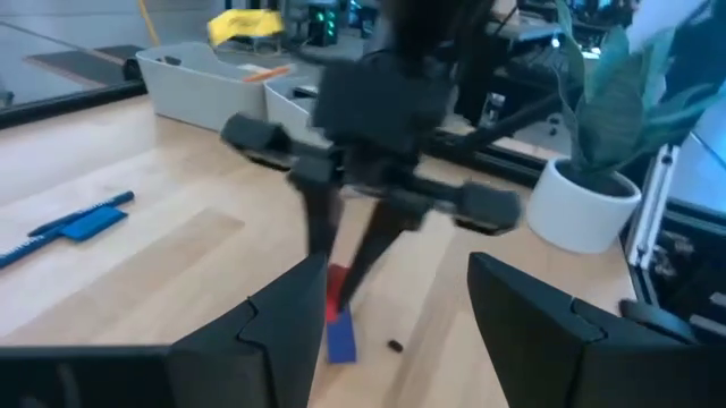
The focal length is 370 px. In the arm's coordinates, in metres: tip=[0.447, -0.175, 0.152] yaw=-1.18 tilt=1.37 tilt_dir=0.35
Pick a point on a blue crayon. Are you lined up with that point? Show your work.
Blue crayon: pixel (339, 338)
Spot straight below the gripper: below the picture
Gap right in the picture ≈ -0.001 m
Gap up in the picture ≈ 0.089 m
Picture right, in the arm's axes = (cos(yaw), sin(yaw)) = (cos(-1.18), sin(-1.18)) = (0.381, -0.925)
Picture up, in the arm's axes = (-sin(yaw), cos(yaw)) = (0.925, 0.381)
Move = gap right × picture right + gap up × picture up = -0.001 × (0.381, -0.925) + 0.089 × (0.925, 0.381) = (0.082, 0.035) m
Goal = tip + move = (0.447, -0.175) + (0.082, 0.035) = (0.529, -0.140) m
Distance to move = √(0.082² + 0.035²) = 0.089 m
Lined up (within 0.02 m)? 0.089 ≥ 0.02, so no
